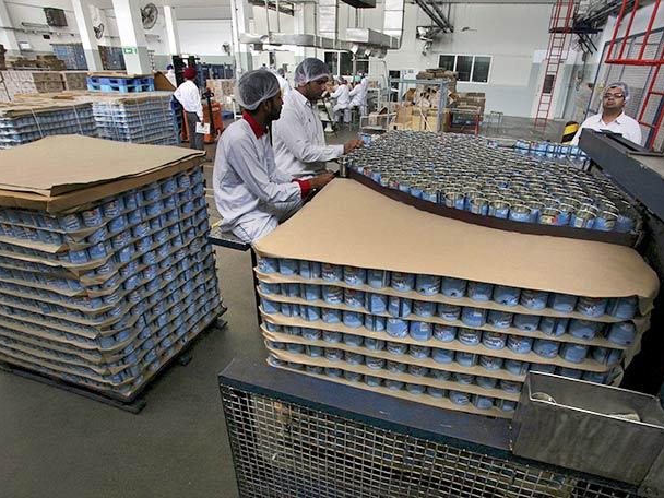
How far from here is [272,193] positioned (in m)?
2.58

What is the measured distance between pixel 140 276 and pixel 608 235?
8.22 feet

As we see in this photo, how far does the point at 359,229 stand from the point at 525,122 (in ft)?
57.1

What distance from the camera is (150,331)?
258 centimetres

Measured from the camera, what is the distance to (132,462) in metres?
2.19

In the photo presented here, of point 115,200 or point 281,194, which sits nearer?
point 115,200

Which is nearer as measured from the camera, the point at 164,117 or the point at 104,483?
the point at 104,483

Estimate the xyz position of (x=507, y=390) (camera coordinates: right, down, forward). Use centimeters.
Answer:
(65, 52, 142)

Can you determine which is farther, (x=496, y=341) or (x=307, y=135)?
(x=307, y=135)

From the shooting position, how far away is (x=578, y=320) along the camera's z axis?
1.25 meters

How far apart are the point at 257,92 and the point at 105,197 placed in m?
1.15

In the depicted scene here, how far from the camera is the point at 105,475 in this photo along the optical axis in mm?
2122

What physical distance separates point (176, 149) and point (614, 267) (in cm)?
272

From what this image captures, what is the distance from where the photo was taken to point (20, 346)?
2.60m

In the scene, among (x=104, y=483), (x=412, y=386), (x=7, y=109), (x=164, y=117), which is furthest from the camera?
(x=164, y=117)

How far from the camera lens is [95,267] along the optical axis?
2.09 meters

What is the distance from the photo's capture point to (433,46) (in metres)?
17.6

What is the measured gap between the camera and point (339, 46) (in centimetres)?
662

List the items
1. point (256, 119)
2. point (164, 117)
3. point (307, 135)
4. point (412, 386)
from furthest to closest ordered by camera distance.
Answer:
point (164, 117)
point (307, 135)
point (256, 119)
point (412, 386)

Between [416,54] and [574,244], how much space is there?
19188 mm

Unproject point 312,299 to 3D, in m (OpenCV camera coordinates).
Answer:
(-0.07, 0.20, 1.48)

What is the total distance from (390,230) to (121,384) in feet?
6.81

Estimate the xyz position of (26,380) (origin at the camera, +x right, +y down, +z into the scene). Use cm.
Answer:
(-222, 96, 274)
